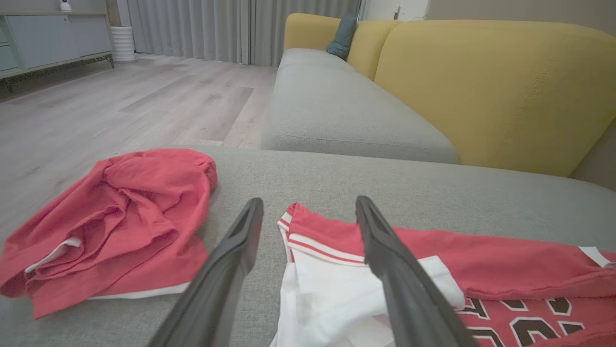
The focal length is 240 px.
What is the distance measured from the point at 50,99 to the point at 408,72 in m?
2.247

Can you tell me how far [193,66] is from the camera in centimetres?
282.6

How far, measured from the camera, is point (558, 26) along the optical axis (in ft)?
1.664

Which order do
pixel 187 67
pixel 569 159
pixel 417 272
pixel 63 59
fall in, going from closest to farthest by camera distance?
pixel 417 272, pixel 569 159, pixel 63 59, pixel 187 67

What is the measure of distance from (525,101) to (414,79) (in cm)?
55.2

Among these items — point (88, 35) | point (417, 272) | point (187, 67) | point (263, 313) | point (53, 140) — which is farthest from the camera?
point (187, 67)

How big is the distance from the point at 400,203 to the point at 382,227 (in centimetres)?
25.7

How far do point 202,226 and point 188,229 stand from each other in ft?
0.165

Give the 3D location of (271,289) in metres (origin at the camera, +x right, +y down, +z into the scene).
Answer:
(-0.032, 0.093, 0.206)

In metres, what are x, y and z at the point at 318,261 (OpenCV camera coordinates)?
(0.009, 0.071, 0.212)

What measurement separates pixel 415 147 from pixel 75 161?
1.327 meters

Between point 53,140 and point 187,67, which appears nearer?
point 53,140

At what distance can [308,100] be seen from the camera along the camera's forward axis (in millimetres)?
772

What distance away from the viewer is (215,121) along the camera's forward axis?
149.4 cm

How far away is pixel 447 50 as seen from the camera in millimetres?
817

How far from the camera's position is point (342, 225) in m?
0.258

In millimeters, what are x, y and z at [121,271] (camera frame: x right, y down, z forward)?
(-147, 69, 180)

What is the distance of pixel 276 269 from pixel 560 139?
788 mm

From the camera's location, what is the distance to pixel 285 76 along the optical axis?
1.146 m

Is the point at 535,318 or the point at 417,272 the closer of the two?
the point at 417,272

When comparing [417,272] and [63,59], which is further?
[63,59]

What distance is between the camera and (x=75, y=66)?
223.0 cm

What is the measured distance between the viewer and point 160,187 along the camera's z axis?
0.226 meters
